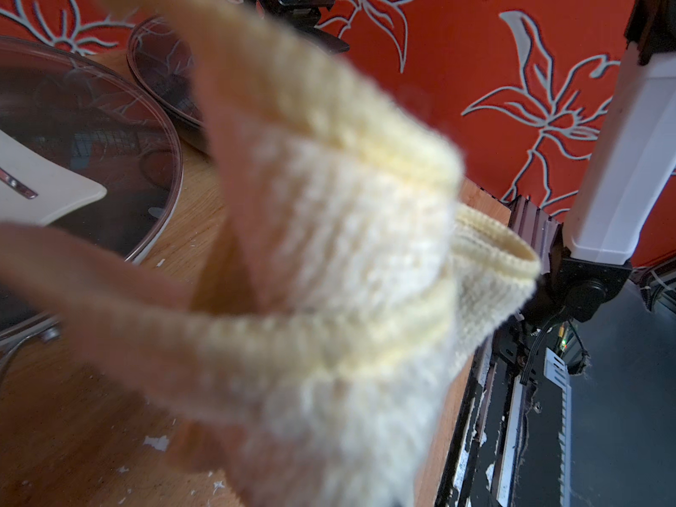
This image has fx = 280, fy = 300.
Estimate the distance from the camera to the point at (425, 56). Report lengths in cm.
I'd estimate 60.2 cm.
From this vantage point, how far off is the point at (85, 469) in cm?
It's roughly 20.7 cm from the lens.
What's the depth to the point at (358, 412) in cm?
About 6.5 cm.
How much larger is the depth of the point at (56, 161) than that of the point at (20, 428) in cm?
Something like 7.1 cm.
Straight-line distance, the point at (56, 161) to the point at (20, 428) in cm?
They're about 22.5 cm apart.
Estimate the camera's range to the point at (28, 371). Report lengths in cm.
I'd say 22.2 cm.
